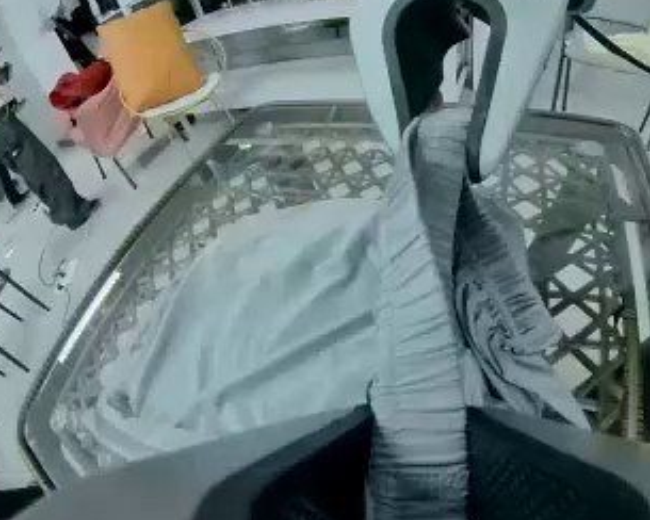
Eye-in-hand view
Question: Quick check: how far is the orange chair located at (148,52) from the point at (527,77)? Give it in centimeters. Digits only.
Answer: 179.4

Question: At what distance from the camera does the orange chair located at (148,52) appear? Give it in centimeters. Digits only.
Answer: 133.7

Question: The point at (648,33) from the point at (150,96), distance? Give it in centimeters. Digits only.
Answer: 224.7

